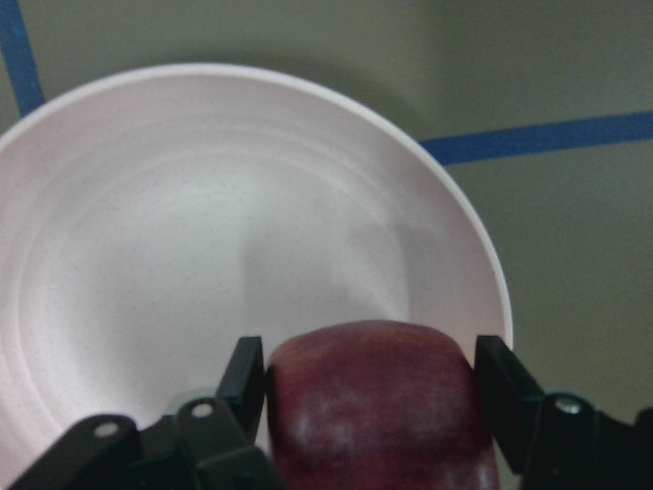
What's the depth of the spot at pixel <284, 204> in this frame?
~7 in
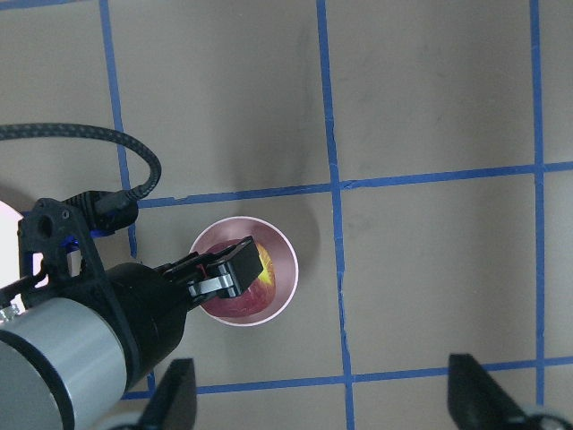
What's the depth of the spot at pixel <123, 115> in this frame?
~19 in
